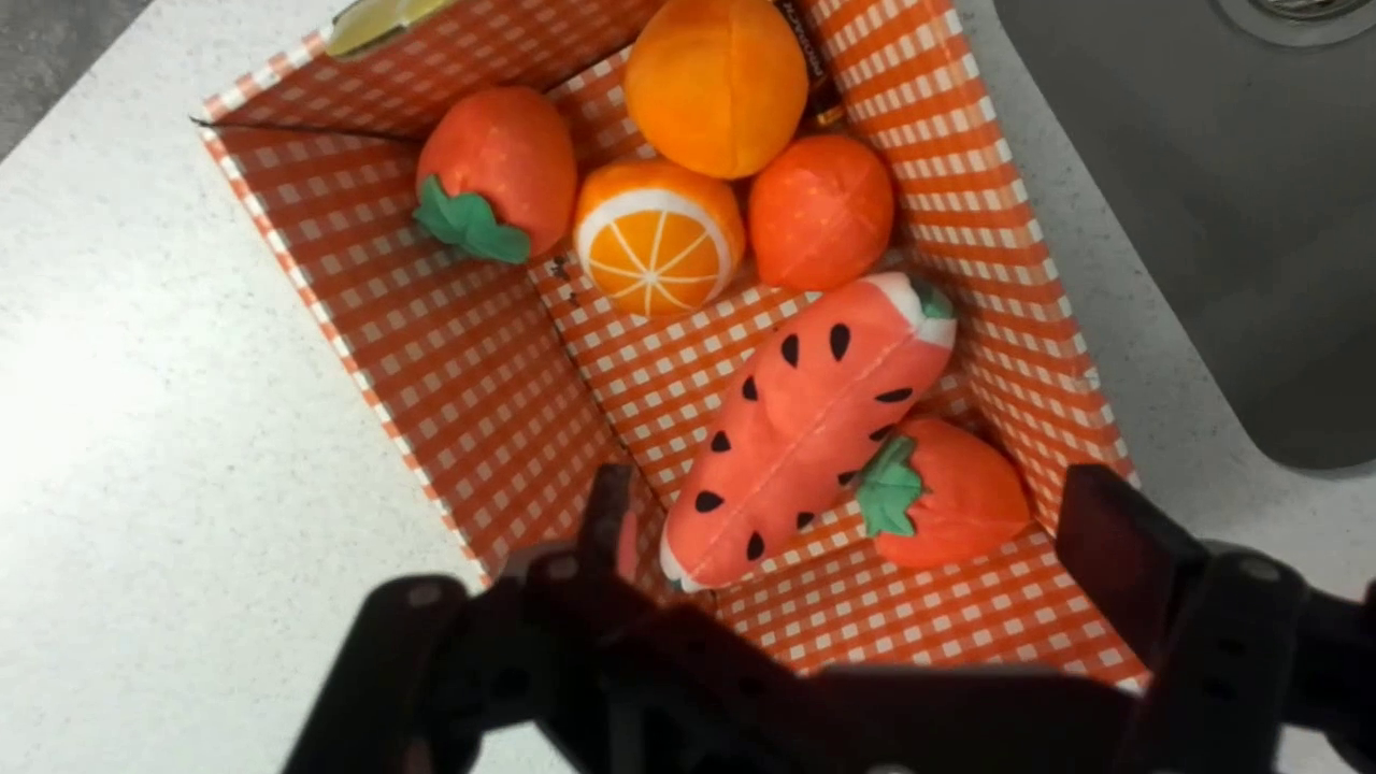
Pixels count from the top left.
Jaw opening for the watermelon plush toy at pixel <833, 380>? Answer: 5.2 centimeters
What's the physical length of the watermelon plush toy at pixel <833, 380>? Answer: 13.2 centimeters
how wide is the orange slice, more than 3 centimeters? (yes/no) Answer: yes
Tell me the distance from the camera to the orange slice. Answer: 24.3 centimeters
